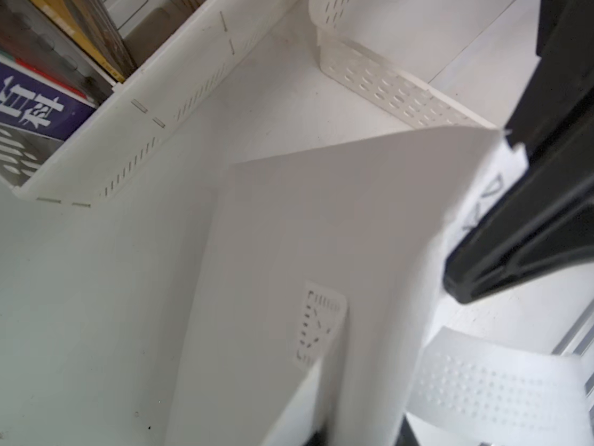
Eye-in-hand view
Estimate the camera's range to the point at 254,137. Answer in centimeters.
32.2 cm.

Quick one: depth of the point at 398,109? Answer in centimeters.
30.3 cm.

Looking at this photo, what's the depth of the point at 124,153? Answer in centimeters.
28.1 cm.

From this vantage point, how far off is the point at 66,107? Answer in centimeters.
22.1 cm.

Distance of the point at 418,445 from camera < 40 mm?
No.

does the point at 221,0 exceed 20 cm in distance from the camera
Yes.

